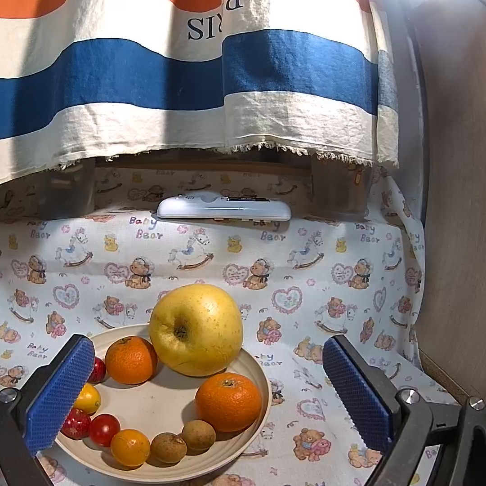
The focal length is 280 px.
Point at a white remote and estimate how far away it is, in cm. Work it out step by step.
Location: (223, 211)
Edges: (158, 205), (289, 207)
Apparent span = √((289 − 158)² + (207 − 205)²) = 131 px
Physical span ≈ 13.7 cm
Distance = focal length × physical span ÷ apparent span = 280 × 13.7 ÷ 131 = 29.3 cm
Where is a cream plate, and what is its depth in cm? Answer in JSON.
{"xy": [164, 410], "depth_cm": 20.4}
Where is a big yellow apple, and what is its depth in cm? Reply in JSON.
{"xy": [195, 330], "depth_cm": 21.5}
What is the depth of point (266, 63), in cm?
19.6
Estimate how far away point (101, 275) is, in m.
0.294
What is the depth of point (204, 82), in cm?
28.0
